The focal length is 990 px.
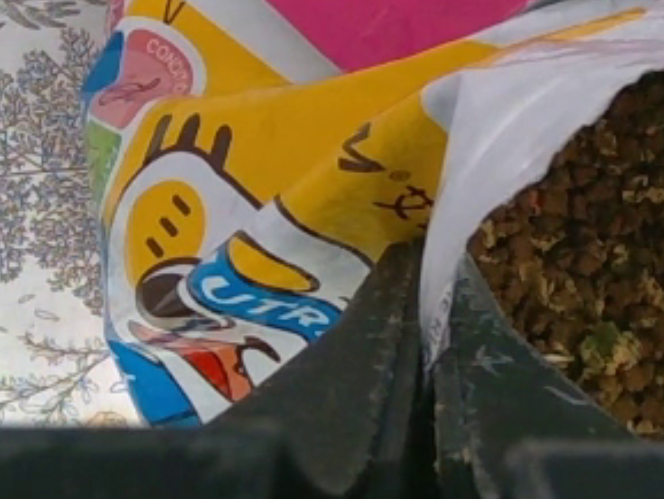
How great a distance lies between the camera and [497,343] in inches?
4.02

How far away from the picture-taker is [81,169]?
1.250 feet

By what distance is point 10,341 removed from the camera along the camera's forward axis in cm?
39.0

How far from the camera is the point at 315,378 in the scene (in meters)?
0.095

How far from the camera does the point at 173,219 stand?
0.181m

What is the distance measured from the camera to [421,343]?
0.105 meters

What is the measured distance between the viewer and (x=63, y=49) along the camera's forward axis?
1.222 feet

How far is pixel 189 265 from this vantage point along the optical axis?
185 mm

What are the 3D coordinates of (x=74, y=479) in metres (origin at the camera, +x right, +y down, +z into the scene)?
(-0.008, 0.008, 0.035)

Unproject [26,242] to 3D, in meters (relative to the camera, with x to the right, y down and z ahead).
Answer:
(-0.113, -0.004, 0.384)

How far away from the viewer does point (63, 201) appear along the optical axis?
1.255 ft

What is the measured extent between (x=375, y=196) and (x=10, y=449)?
0.351 ft

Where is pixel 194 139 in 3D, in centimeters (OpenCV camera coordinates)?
(-2.4, -2.0, 17.6)
